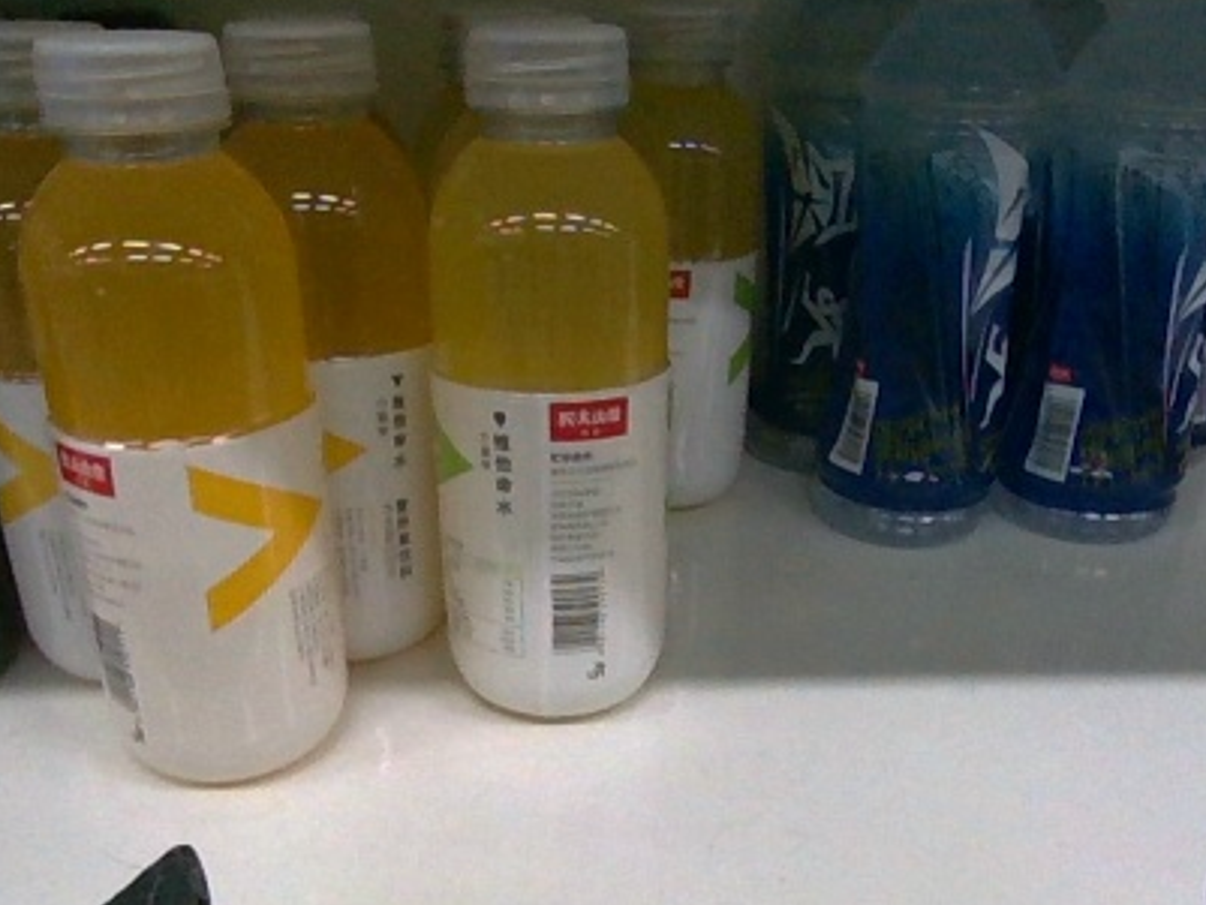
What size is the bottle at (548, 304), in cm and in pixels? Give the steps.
Physical span ≈ 18.3 cm
Endpoints: (548, 22), (548, 717)
Apparent span = 717 - 22 = 695 px
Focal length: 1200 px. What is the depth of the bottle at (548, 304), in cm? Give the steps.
Depth = focal length × physical span / apparent span = 1200 × 18.3 / 695 = 31.6 cm
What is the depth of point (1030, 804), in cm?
32.6
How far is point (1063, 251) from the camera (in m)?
0.427
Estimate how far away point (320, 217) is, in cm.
30.9
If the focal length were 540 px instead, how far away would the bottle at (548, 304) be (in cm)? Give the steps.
Depth = focal length × physical span / apparent span = 540 × 18.3 / 695 = 14.2 cm
